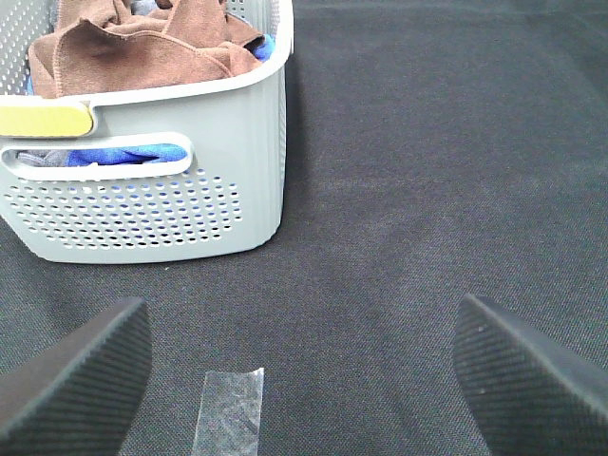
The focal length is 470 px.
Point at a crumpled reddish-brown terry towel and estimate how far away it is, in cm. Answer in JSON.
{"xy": [142, 43], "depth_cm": 44.6}
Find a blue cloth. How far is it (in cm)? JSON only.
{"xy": [123, 155], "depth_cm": 33.5}
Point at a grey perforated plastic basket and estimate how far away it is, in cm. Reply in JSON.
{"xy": [190, 203], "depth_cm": 36.0}
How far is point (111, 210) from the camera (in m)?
0.355
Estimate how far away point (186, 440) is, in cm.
33.2
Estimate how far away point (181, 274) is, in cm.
42.1
